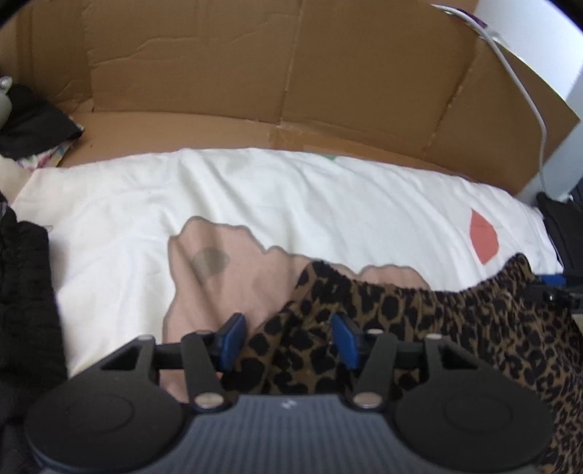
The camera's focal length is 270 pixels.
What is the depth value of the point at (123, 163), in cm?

20.9 cm

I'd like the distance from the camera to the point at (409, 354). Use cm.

9.2 cm

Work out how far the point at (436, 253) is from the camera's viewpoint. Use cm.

22.1 cm

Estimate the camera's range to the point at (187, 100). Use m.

0.291 m

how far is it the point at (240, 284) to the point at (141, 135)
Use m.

0.250 m

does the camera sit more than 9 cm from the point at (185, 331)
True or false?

true

